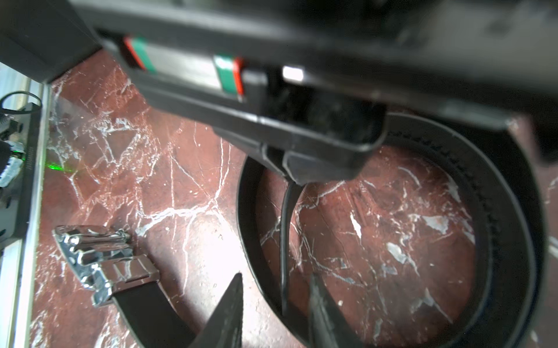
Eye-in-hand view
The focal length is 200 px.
Measured against the claw, the buckle lies left.
Only counting the approach direction, the buckle is forward of the fingertip plane by 0.032 m.
